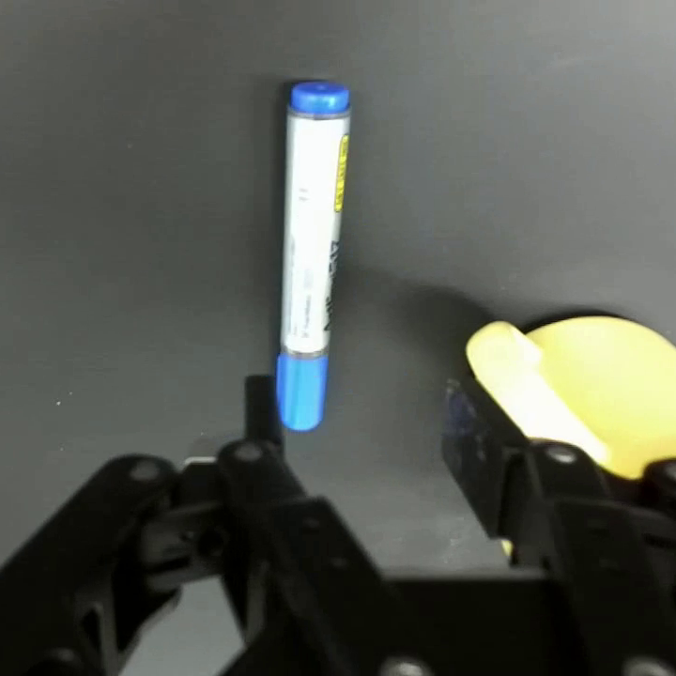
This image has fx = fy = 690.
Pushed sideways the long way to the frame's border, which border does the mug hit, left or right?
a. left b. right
a
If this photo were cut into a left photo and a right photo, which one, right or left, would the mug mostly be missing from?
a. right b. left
b
